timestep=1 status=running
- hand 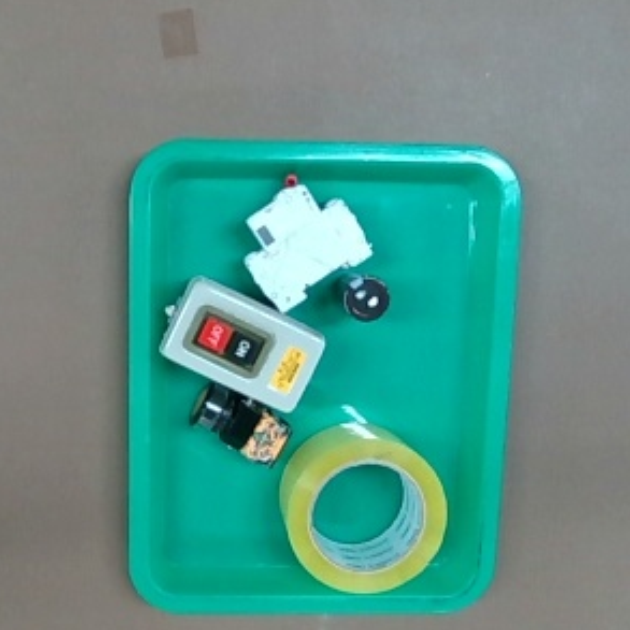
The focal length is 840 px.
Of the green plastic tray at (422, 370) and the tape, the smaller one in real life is the tape.
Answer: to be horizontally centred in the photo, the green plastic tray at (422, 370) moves left.
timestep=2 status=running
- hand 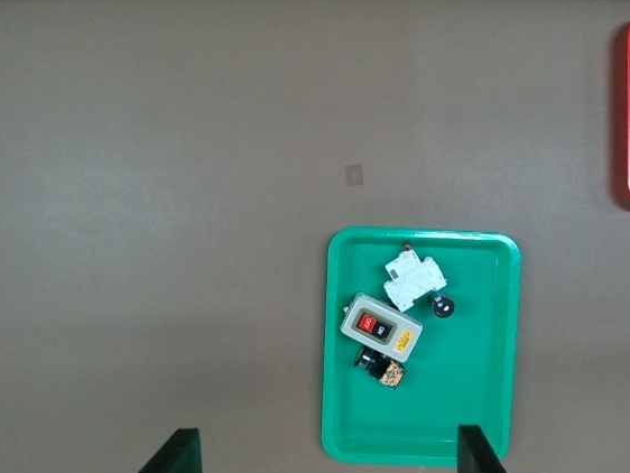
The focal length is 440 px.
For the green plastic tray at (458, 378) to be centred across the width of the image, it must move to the left.
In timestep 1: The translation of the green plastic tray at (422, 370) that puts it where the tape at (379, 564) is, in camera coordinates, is 35 mm left, 135 mm down and 18 mm back.
